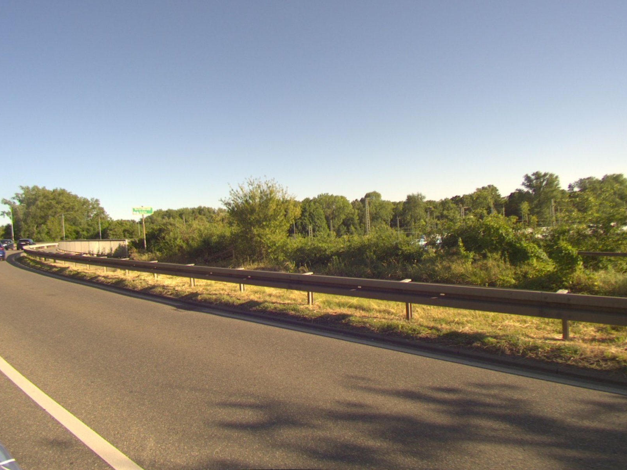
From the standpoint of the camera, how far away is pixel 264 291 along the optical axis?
873cm

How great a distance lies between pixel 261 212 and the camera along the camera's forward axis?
13637 mm

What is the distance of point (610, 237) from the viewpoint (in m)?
9.50

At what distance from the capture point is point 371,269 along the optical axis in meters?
10.7

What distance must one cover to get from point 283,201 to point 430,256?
5.24 meters

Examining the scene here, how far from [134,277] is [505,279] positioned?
1070 cm

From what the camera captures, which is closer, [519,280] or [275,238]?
[519,280]

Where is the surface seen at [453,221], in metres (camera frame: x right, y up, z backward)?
(3.86, 0.38, -11.20)

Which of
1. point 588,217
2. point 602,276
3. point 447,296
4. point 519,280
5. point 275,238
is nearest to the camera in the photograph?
point 447,296

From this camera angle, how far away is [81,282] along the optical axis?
42.2 feet

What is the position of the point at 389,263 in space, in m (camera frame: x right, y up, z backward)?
(2.04, -0.76, -10.77)

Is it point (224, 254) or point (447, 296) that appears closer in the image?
point (447, 296)

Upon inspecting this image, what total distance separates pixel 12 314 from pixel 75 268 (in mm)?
10116

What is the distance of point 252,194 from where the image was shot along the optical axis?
13.8 metres

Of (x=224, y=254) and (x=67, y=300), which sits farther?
(x=224, y=254)

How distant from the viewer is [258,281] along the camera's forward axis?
771 centimetres

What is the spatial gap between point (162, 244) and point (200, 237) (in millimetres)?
1698

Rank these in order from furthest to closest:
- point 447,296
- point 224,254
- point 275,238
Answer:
point 224,254, point 275,238, point 447,296

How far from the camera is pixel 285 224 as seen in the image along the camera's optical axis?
14.2 meters

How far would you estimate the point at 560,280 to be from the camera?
320 inches

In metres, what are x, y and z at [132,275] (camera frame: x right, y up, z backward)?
(-6.09, -1.31, -12.71)

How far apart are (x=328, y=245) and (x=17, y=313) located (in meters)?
8.30

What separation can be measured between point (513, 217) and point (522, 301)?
567 centimetres
